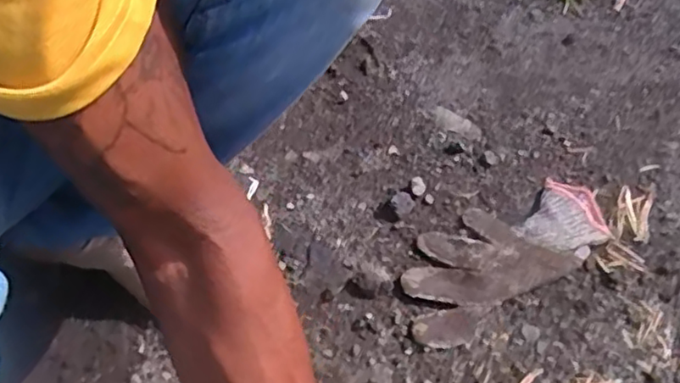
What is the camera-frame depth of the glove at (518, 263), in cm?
61.7
